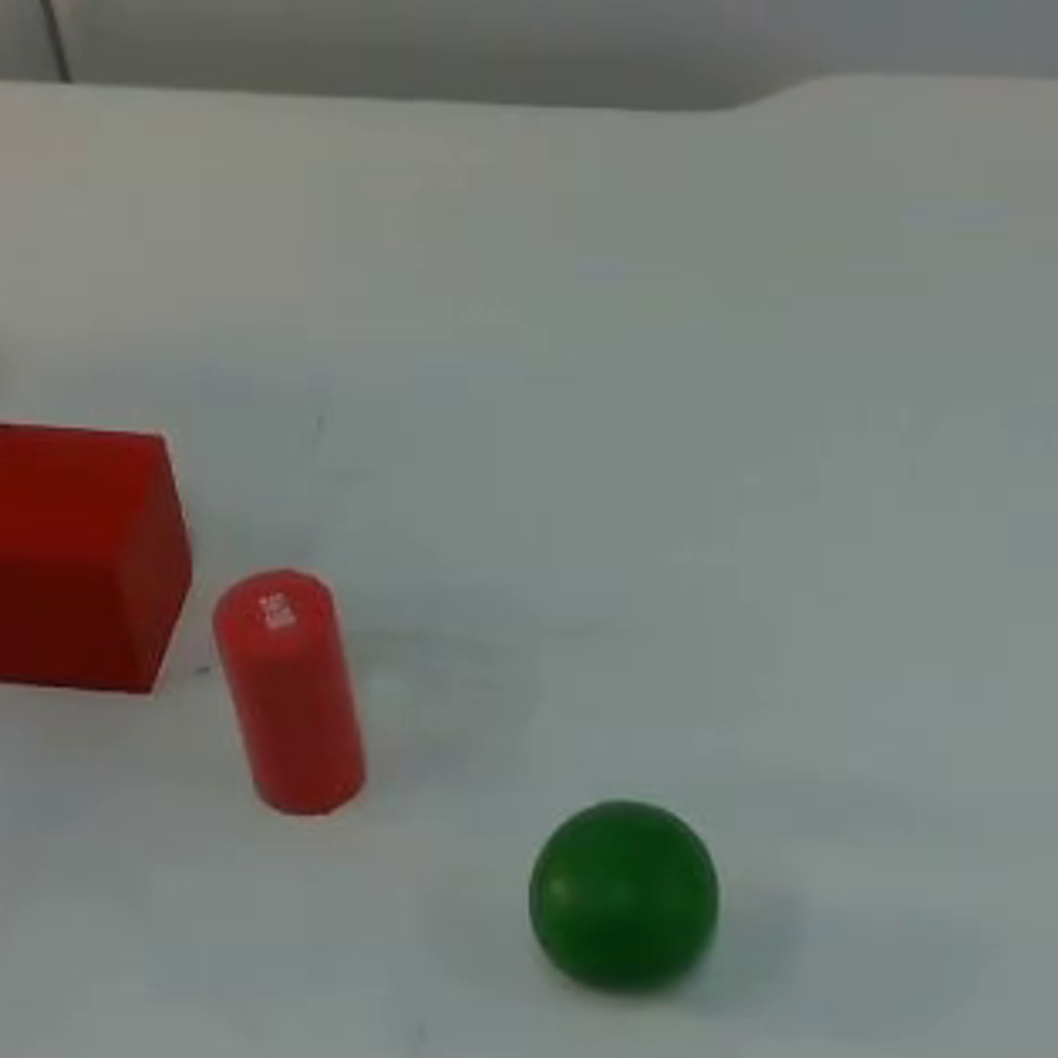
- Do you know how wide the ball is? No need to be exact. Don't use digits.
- forty-one millimetres
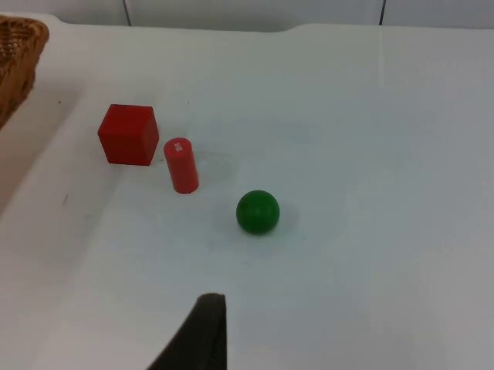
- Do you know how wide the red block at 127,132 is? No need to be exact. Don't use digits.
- seventy millimetres
